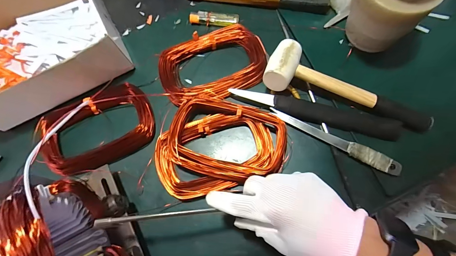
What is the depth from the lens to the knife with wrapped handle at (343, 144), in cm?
37.3
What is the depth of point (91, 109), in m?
0.372
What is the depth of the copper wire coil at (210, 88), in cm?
41.0
